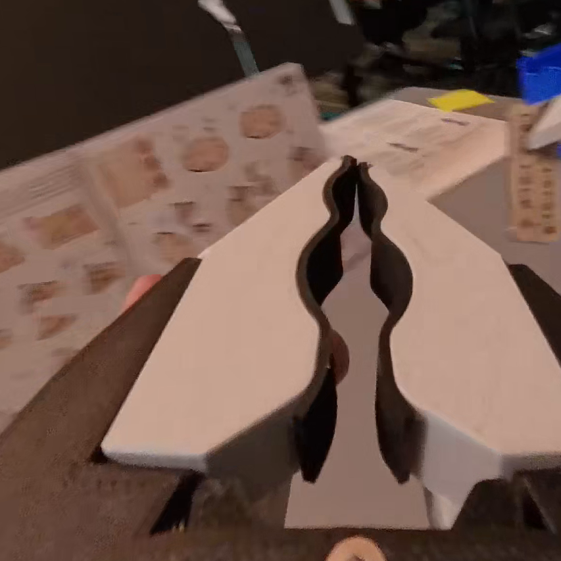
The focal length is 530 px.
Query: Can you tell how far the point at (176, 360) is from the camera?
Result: Roughly 8.2 cm.
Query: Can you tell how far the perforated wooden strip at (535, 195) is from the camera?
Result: Roughly 18.9 cm.
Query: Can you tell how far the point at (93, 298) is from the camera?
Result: Roughly 35.3 cm.
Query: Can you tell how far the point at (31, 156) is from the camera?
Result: Roughly 35.0 cm.
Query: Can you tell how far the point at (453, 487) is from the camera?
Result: Roughly 7.5 cm.
